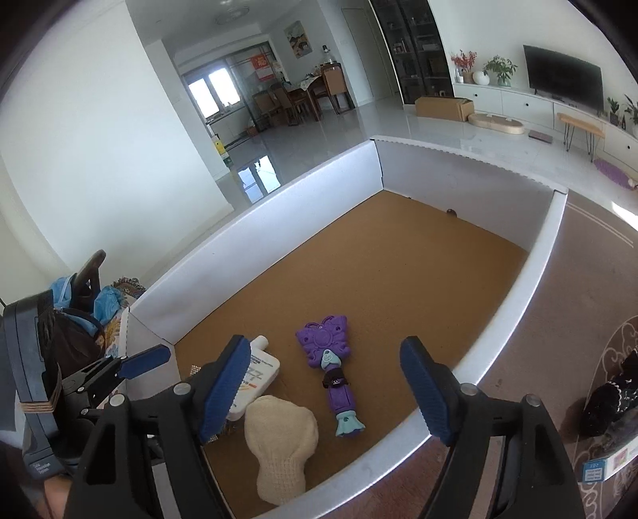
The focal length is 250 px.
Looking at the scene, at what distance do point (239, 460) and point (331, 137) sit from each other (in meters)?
3.035

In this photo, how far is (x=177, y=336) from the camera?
333 mm

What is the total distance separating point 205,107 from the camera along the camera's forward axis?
150.42 inches

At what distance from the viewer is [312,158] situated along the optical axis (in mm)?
2274

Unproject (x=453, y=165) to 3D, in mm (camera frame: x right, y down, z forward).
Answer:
(167, -139, 261)

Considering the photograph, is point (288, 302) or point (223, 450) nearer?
point (223, 450)

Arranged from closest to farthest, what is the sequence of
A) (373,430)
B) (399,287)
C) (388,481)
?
(388,481)
(373,430)
(399,287)

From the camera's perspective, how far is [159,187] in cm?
141.7

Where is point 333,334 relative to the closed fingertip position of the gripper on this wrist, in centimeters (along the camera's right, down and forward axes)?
(0.9, 2.4, 11.6)

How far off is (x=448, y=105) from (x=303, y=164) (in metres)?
1.685

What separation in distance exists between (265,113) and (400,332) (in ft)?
17.329

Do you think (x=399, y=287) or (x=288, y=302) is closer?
(x=399, y=287)

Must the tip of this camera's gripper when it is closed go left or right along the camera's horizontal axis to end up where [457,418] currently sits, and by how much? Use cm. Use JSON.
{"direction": "right", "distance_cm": 4.3}

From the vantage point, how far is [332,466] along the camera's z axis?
6.48 inches

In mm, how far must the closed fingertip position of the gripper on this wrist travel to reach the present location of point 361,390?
112

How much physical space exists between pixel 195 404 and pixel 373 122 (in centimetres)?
320.3

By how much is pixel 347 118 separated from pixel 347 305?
11.910 feet

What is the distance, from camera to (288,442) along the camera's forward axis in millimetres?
164

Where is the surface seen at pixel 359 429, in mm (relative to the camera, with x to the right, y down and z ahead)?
(30, 130, 175)

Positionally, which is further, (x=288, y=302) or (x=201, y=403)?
(x=288, y=302)

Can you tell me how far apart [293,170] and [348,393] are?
2291 millimetres

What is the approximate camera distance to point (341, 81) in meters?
3.116

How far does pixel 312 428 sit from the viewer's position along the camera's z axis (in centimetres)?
17.2

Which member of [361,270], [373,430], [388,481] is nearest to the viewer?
[388,481]

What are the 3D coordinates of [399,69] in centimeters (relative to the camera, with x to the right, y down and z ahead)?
(99.3, -268.6, 226.3)

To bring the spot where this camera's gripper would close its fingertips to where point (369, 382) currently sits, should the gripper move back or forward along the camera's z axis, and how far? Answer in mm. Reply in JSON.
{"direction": "forward", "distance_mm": 82}

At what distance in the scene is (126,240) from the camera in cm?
139.5
